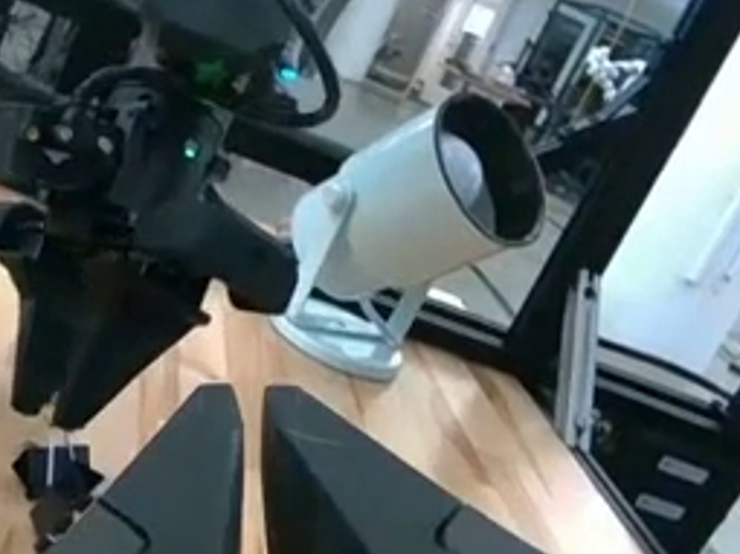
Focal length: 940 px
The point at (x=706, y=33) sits 77.8 centimetres from the camera.
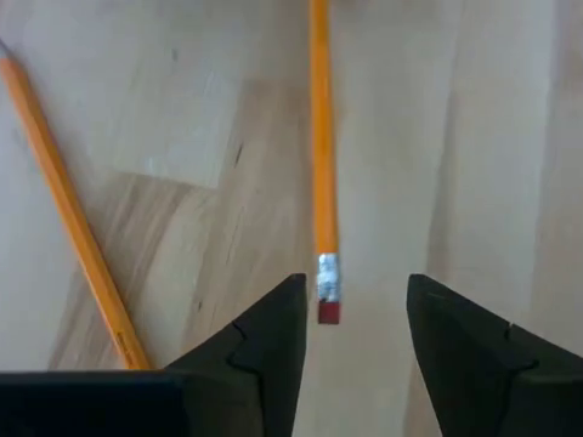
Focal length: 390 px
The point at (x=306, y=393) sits 14.6 centimetres from the camera.
